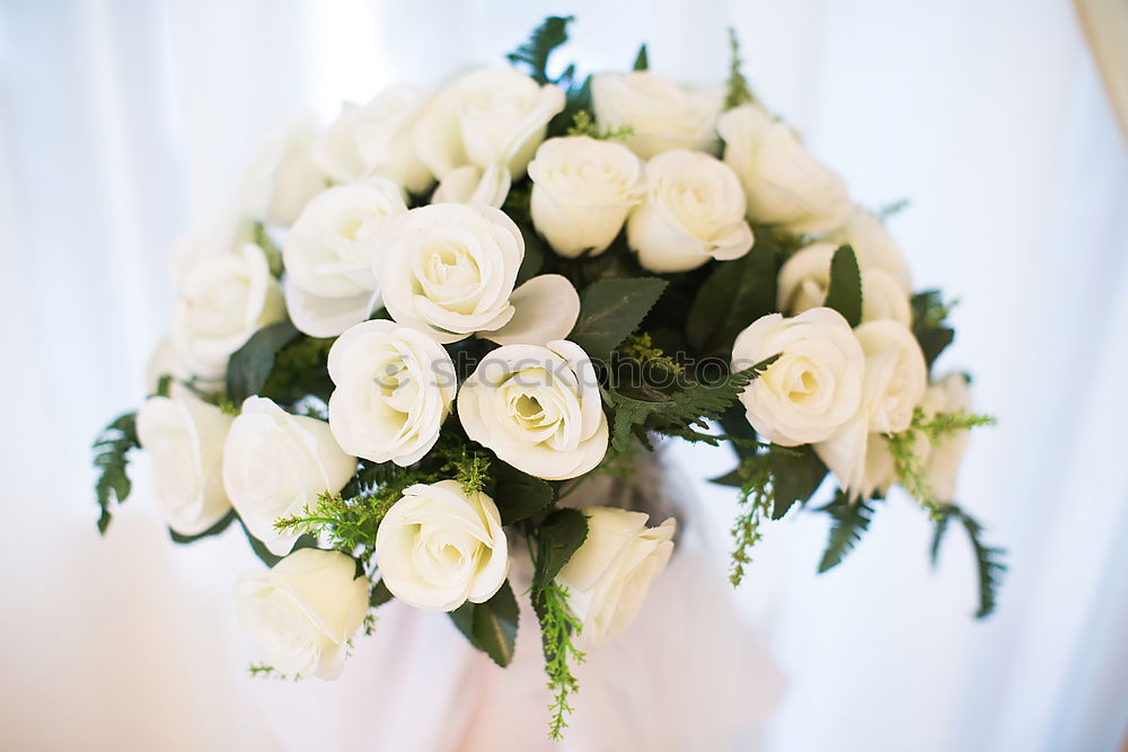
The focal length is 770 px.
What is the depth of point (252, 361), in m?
0.410
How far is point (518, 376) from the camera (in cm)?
32.6
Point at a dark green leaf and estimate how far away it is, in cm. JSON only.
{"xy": [733, 298], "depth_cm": 39.9}
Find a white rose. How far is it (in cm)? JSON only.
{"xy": [468, 279], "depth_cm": 32.4}
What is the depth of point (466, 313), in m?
0.328
